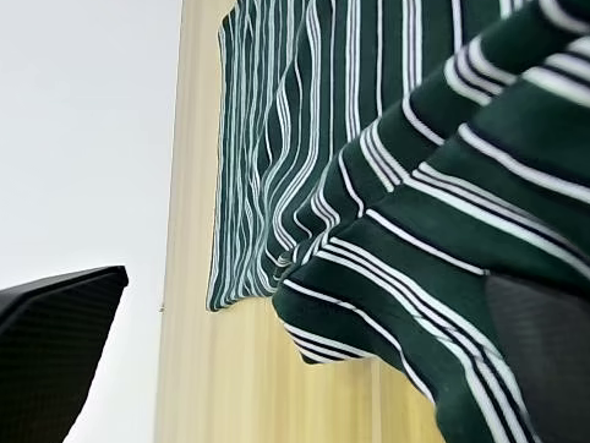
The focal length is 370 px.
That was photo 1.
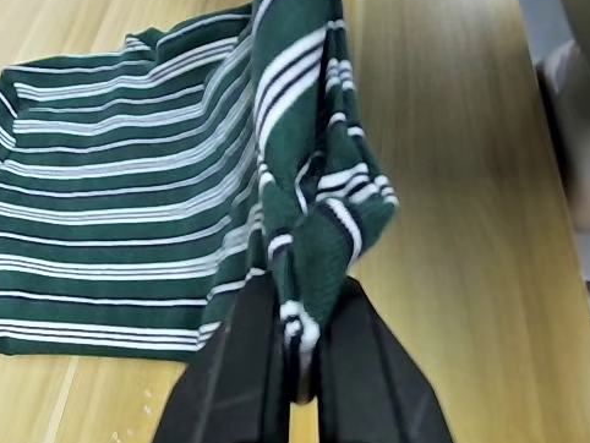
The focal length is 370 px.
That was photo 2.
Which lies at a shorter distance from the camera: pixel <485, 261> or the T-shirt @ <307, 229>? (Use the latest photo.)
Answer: T-shirt @ <307, 229>
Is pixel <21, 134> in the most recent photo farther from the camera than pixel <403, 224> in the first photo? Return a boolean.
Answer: True
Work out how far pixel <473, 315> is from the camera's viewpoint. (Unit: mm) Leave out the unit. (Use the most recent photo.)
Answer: 166
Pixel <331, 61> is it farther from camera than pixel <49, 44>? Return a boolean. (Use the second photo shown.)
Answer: False
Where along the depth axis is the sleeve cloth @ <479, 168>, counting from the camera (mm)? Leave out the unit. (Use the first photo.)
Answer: 80
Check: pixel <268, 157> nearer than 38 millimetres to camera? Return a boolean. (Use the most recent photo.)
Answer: False
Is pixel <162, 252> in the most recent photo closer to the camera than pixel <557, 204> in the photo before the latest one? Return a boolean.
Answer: False
